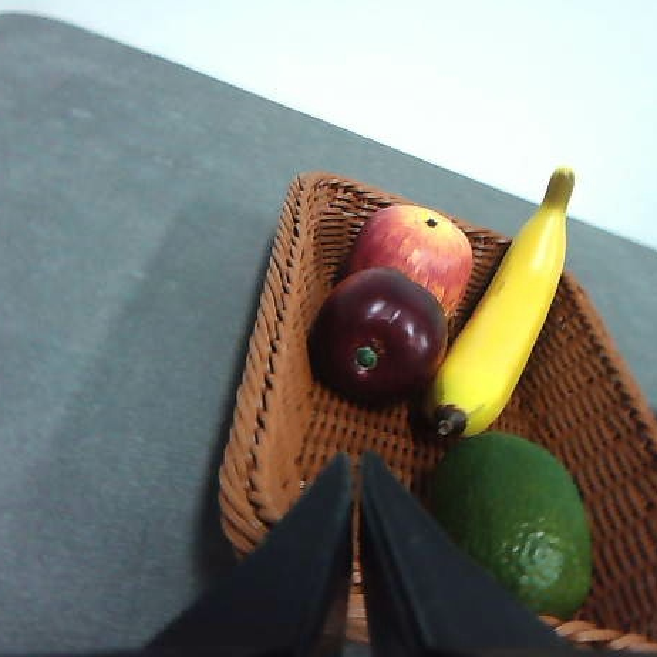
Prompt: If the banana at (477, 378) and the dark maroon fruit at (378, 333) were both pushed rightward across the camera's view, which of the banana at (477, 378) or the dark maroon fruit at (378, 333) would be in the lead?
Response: The banana.

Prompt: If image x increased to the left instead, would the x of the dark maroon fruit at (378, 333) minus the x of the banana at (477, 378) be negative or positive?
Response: Positive.

